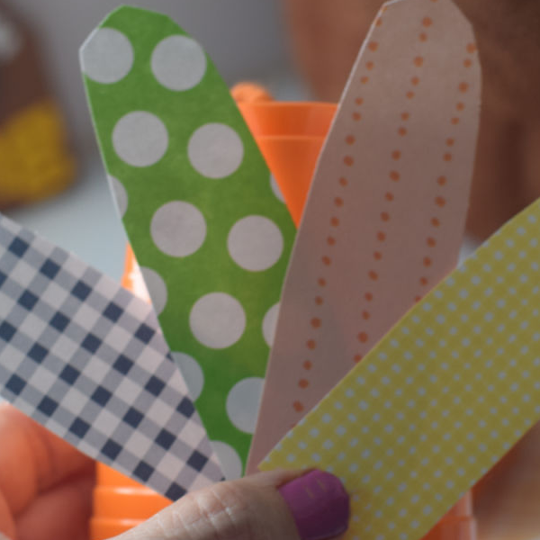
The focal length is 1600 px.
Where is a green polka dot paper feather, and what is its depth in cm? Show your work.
Location: (191, 211)
Edges: (132, 7), (239, 473)
Size in pixels = √((239 - 132)² + (473 - 7)²) = 478 px
Actual size ≈ 9.3 cm
Depth = focal length · actual size / size in pixels = 1600 · 9.3 / 478 = 31.1 cm
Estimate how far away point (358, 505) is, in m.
0.309
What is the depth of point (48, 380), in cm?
31.1
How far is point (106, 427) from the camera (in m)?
0.314
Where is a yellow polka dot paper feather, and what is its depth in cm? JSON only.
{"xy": [497, 343], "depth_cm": 30.8}
